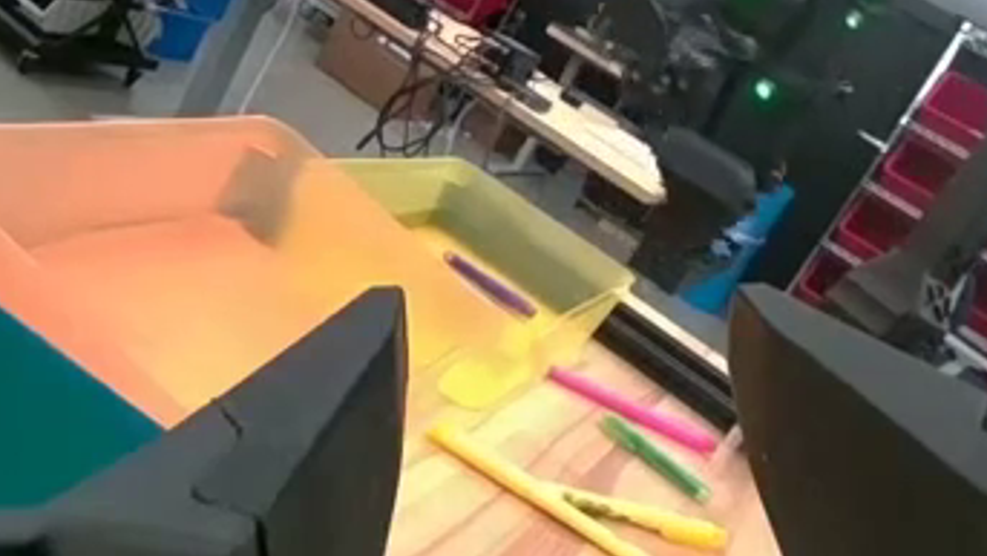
The approach depth from the fingertips to the yellow marker at column 530, row 491 is about 31.1 cm.
